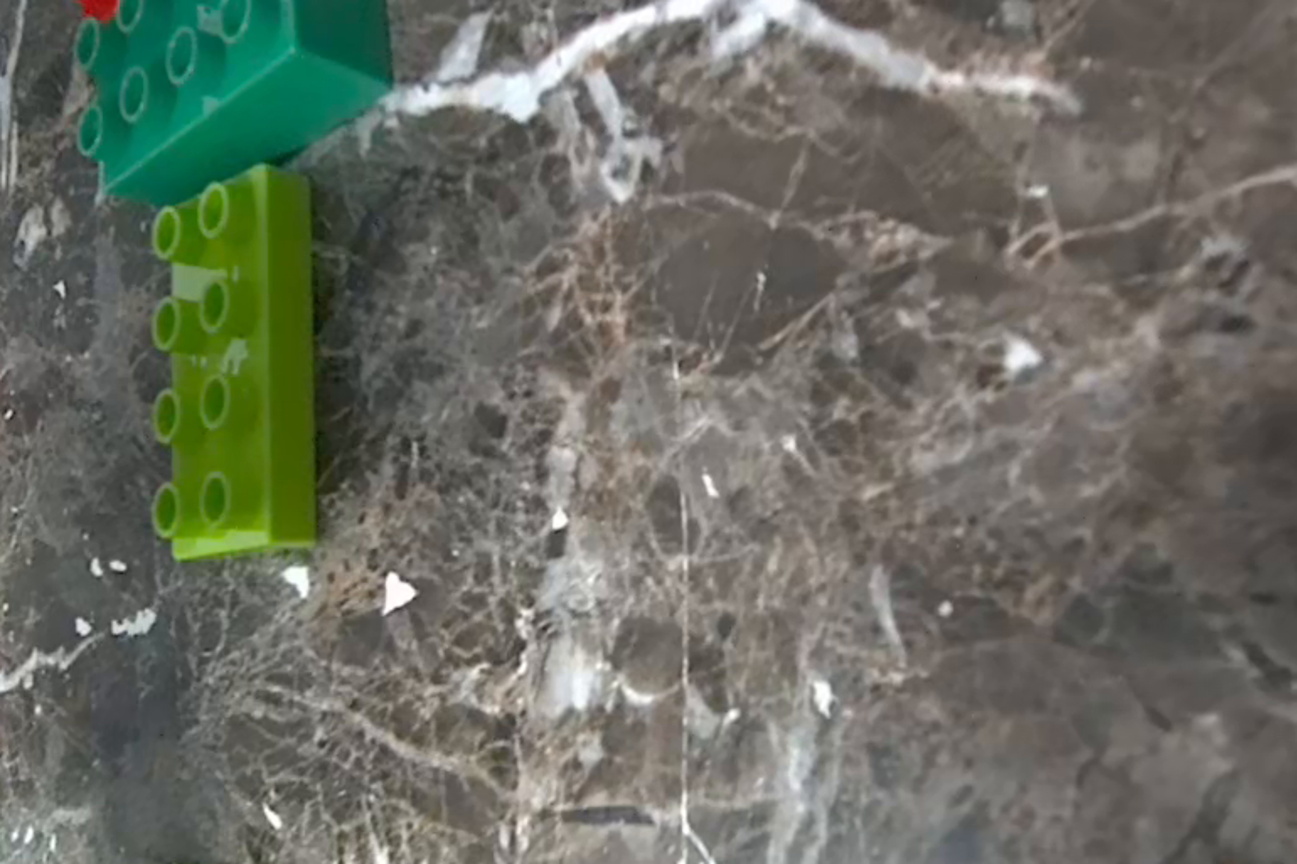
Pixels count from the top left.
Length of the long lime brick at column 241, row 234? 2.4 inches
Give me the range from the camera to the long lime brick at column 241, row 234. 8.0 inches
